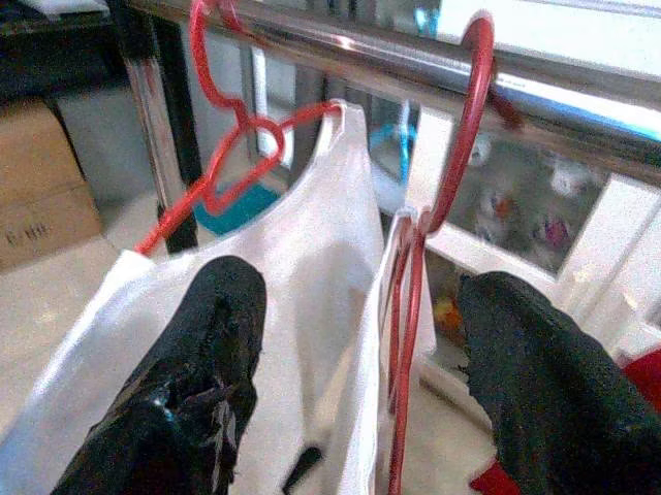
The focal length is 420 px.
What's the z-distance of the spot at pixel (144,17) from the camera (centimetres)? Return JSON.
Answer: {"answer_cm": 29.3}
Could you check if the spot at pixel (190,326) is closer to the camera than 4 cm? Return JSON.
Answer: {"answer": false}
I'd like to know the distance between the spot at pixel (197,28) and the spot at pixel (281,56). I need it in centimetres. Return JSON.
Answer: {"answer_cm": 4.6}
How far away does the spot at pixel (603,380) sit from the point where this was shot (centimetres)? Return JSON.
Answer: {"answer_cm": 6.3}
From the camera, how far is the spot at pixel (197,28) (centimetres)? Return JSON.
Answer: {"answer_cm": 18.7}
